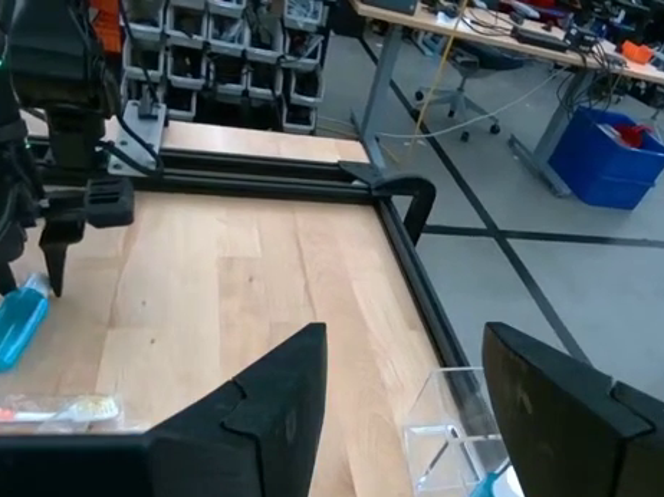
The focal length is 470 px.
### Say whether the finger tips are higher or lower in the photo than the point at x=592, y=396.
higher

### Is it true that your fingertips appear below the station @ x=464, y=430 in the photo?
no

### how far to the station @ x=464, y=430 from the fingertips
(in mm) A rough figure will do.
about 331 mm

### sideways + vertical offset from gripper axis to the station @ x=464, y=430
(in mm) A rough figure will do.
80 mm right, 223 mm down

